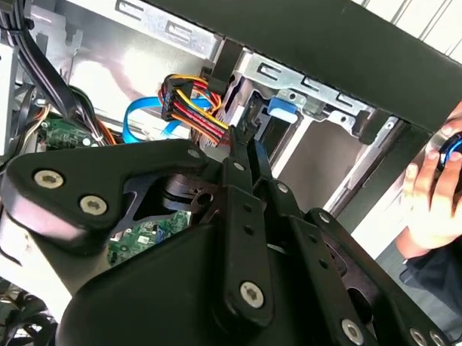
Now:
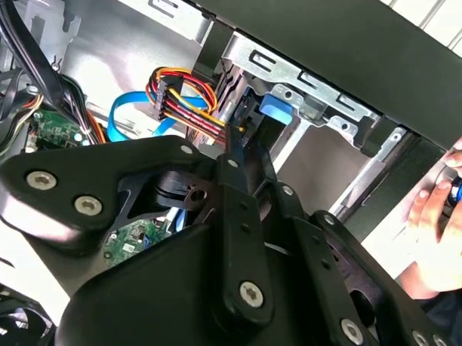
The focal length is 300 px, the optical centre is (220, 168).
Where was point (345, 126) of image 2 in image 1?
[344, 118]
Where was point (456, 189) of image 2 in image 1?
[444, 155]
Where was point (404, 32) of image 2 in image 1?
[392, 36]
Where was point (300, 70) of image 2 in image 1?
[303, 76]
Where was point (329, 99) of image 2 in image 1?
[329, 98]
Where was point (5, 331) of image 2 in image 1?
[39, 327]
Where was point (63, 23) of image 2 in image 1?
[65, 38]
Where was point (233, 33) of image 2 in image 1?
[242, 49]
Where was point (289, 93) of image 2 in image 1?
[293, 95]
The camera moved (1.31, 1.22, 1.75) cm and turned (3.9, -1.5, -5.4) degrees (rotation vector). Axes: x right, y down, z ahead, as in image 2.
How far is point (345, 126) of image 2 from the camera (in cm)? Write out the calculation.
In image 1: (344, 118)
Lens distortion: small
Corrected for the turn = (344, 118) rotated by (-3.9, 1.5, 5.4) degrees = (356, 151)
Disparity in y = 151 - 126 = 25 px
Pixels from centre = 151 - 168 = -17 px
Depth = (focal length · move down - pixels from centre · move ahead) / disparity = (300 · 1.22 - (-17) · 1.75) / 25 = (366 - (-29.75)) / 25 = 395.75 / 25 = 15.8 cm
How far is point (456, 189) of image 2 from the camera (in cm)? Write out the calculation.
In image 1: (444, 155)
Lens distortion: small
Corrected for the turn = (444, 155) rotated by (-3.9, 1.5, 5.4) degrees = (456, 197)
Disparity in y = 197 - 189 = 8 px, too small to triangulate
Depth ≈ 34.1 cm
